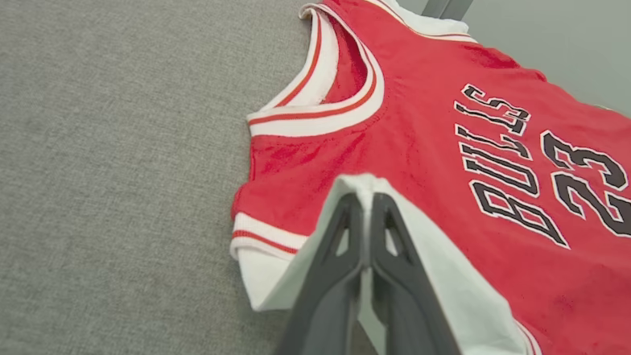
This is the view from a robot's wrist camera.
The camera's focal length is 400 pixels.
Looking at this photo, is the surface at (261,305) farther from the camera than the surface at (332,107)? Yes or no?
=> no
Estimate the camera's range to the surface at (200,249). Answer in millimetres.
=> Estimated at 172mm.
Is the surface at (43,343) nearer to the point the photo was taken from than the surface at (114,62)? Yes or no?
=> yes
Range to the surface at (339,119) in millimetres?
=> I'd say 233mm.
What distance separates the surface at (436,163) from the camera in millimetres?
=> Roughly 240mm.
